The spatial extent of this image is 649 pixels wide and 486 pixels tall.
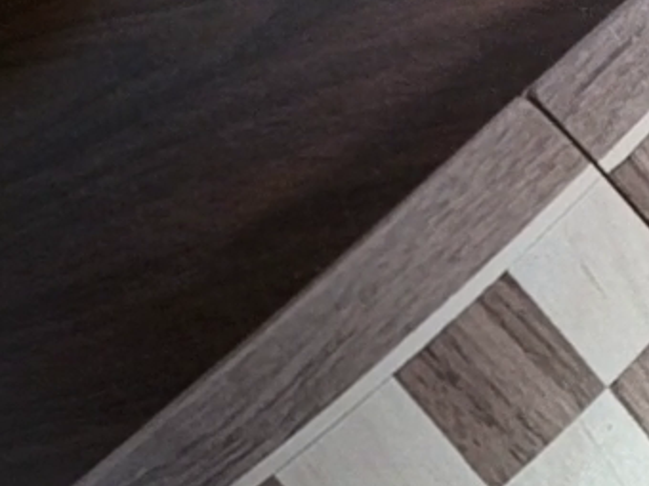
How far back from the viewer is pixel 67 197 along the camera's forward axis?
15.6cm

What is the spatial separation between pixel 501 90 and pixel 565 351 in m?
0.07

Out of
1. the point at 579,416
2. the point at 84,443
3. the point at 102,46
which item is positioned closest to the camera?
the point at 579,416

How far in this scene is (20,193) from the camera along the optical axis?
157mm

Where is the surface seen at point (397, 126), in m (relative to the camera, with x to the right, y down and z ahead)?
(0.018, -0.028, 0.154)

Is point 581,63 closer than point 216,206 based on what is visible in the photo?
Yes

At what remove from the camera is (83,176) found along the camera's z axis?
0.516 ft

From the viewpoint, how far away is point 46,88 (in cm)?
16.3

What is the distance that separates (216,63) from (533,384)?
0.11m

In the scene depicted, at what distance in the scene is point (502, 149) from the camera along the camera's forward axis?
0.410 feet

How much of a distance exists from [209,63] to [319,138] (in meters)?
0.04

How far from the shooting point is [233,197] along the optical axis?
0.504 feet

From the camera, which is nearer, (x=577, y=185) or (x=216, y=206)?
(x=577, y=185)

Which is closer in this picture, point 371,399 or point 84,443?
point 371,399

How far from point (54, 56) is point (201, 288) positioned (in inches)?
3.18

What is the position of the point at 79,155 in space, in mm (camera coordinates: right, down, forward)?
(-64, -23, 158)

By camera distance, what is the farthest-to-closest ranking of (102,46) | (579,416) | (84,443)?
(102,46), (84,443), (579,416)

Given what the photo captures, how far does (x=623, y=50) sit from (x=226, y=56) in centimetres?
9.7

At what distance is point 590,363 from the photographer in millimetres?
116

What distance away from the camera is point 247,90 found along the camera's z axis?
6.24 inches

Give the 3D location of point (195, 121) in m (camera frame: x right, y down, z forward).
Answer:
(-0.032, -0.031, 0.158)

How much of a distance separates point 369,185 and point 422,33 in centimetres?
4.4

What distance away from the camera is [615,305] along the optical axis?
118mm
